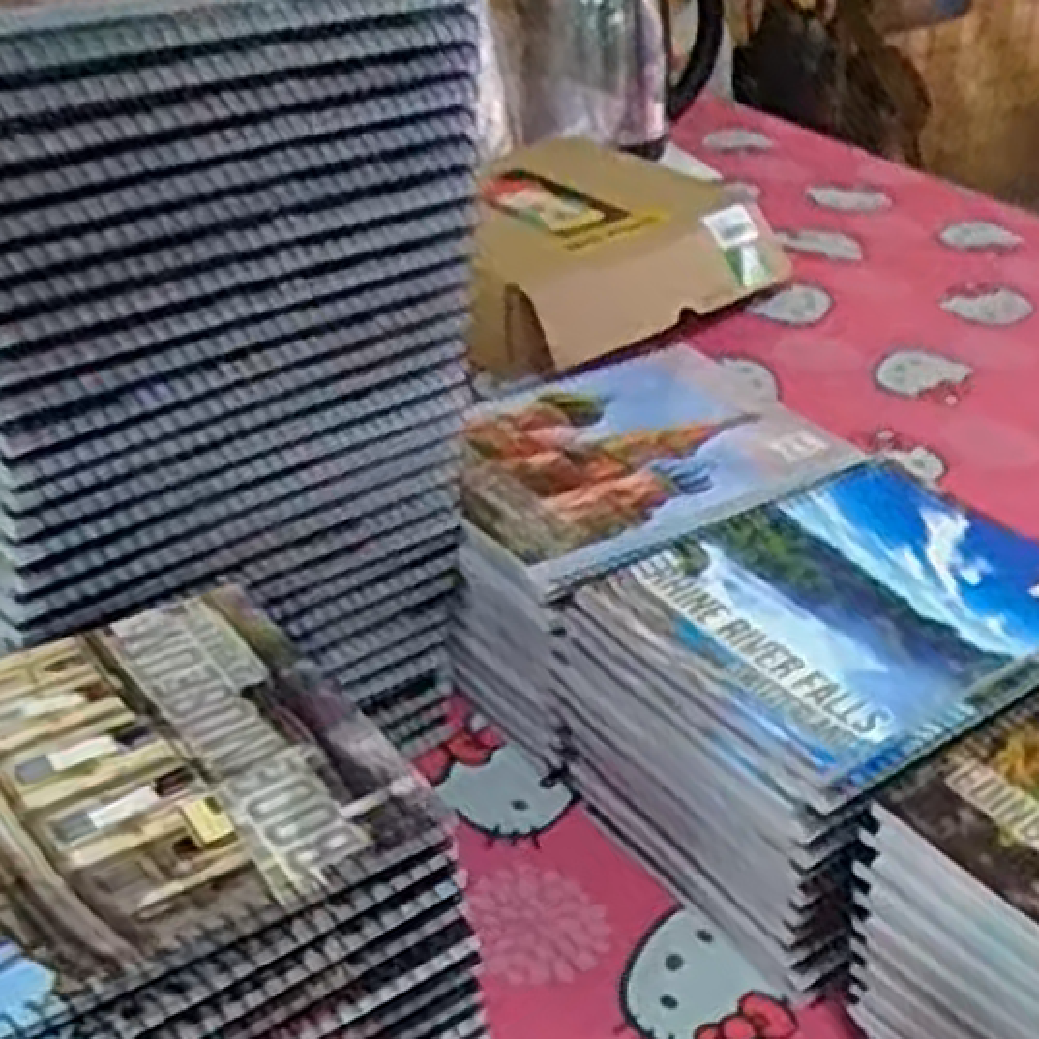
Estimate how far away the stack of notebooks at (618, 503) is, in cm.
73.5
